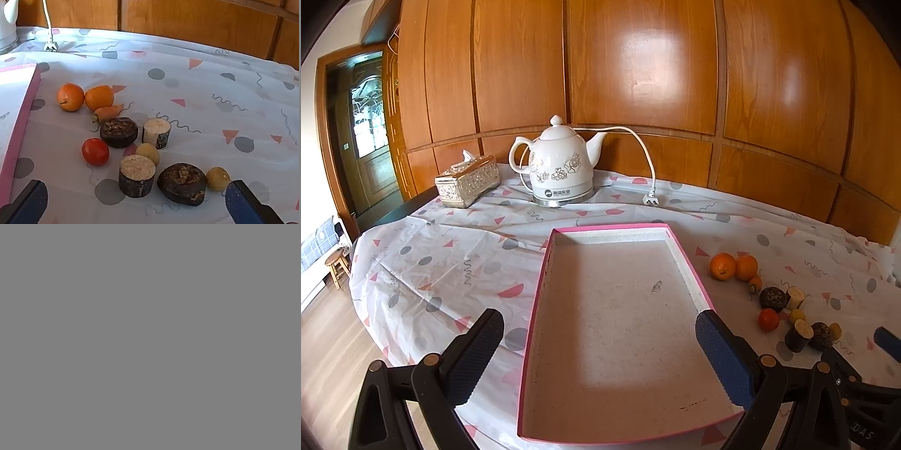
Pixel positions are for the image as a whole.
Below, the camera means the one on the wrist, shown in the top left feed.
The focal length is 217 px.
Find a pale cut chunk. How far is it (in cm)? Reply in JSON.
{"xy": [156, 132], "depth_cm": 24.7}
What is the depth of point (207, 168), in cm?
23.7
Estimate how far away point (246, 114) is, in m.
0.33
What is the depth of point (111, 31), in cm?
50.7
